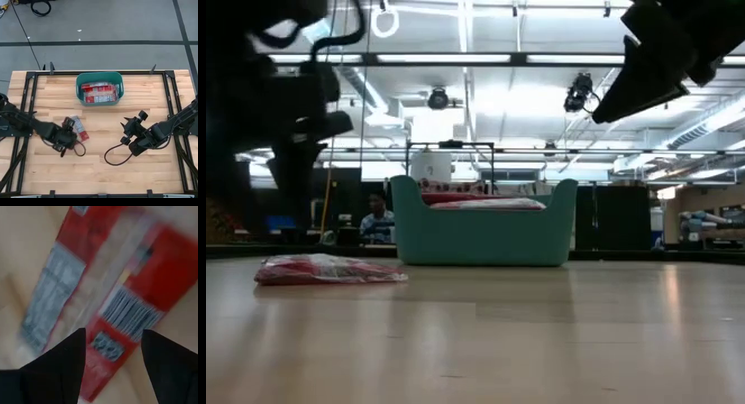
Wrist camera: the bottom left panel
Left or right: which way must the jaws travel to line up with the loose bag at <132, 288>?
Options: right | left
right

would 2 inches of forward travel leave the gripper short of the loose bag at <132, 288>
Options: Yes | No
No

